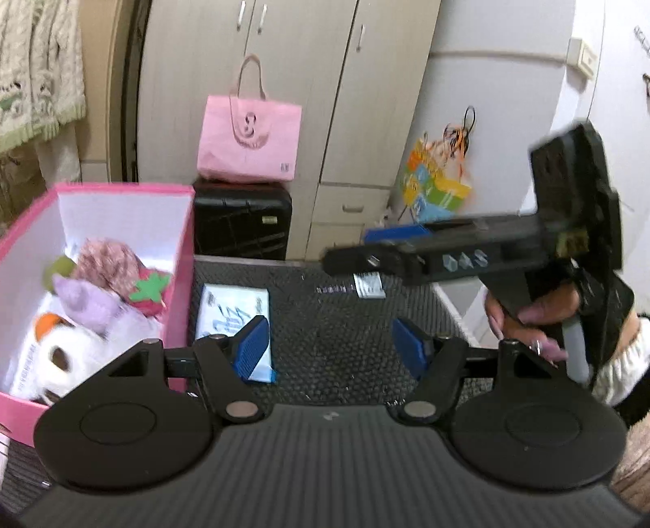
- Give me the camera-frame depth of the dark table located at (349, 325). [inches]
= 14.1
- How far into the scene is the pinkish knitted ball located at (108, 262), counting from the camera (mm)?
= 248
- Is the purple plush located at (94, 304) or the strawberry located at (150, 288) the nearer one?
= purple plush
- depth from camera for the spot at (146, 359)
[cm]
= 7.9
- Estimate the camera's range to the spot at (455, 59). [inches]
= 35.3
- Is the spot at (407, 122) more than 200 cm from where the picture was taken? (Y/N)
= N
